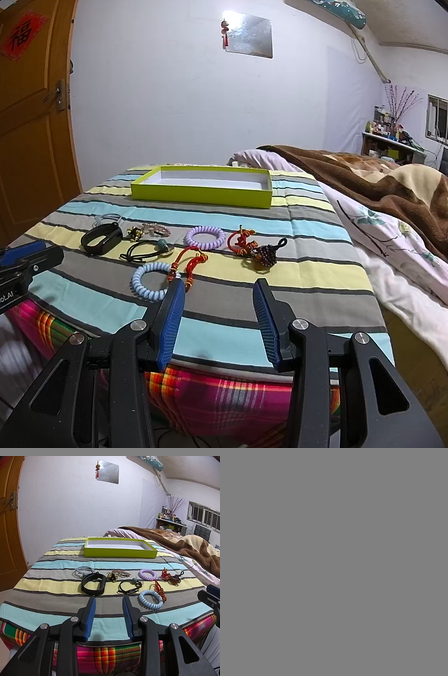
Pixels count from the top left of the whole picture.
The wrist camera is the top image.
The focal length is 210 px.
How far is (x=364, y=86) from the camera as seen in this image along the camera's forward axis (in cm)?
160.9

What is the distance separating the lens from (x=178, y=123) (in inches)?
52.38

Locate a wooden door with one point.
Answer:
[23, 114]

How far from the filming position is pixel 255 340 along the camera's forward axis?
0.511 ft

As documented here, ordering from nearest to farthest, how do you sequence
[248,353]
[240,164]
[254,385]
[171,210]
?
[254,385] → [248,353] → [171,210] → [240,164]

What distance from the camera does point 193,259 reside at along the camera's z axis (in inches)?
9.39

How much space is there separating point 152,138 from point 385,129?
8.057ft

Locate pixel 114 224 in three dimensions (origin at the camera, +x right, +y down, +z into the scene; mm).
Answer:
(-167, 0, 295)

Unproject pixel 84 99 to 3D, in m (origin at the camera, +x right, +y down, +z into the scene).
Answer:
(-0.909, -0.843, 1.002)

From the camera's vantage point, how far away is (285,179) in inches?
20.64

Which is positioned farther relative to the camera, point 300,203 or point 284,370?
point 300,203

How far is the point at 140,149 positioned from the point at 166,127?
0.234m

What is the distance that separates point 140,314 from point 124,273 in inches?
2.65

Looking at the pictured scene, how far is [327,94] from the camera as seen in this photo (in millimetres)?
1549

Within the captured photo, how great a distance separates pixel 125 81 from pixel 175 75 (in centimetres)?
33.5

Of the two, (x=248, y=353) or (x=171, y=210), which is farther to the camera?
(x=171, y=210)

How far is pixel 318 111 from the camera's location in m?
1.608

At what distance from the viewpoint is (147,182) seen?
0.468 meters

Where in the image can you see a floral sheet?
[408,255]
